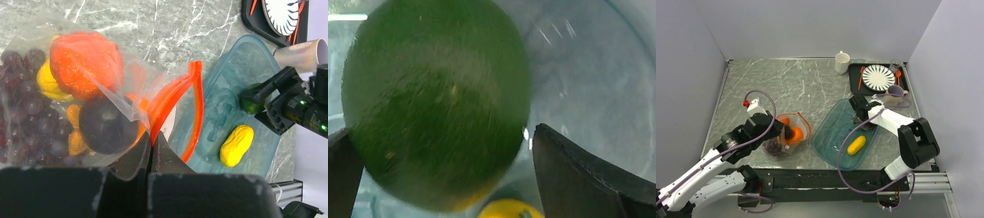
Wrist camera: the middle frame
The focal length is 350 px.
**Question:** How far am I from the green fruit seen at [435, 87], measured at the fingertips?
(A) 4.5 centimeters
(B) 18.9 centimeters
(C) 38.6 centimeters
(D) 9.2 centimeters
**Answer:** (A)

